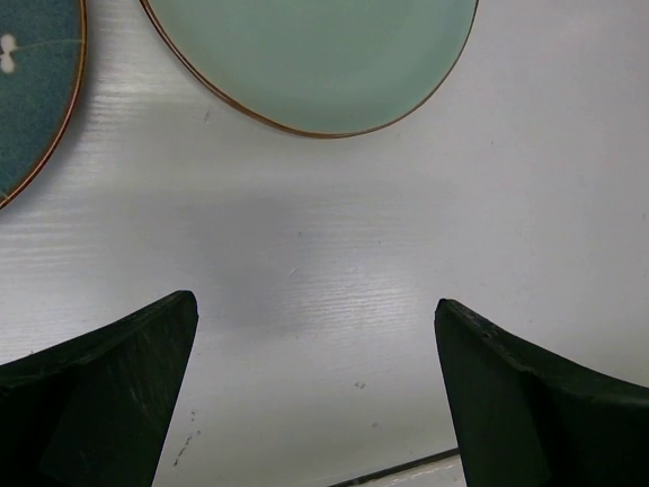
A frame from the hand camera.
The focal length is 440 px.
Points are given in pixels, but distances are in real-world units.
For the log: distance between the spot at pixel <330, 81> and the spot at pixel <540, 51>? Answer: 0.169 metres
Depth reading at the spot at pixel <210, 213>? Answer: 0.254 metres
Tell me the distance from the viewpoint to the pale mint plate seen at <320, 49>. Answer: 0.248 metres
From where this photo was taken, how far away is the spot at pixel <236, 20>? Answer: 0.228 metres
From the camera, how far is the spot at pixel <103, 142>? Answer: 0.225 metres
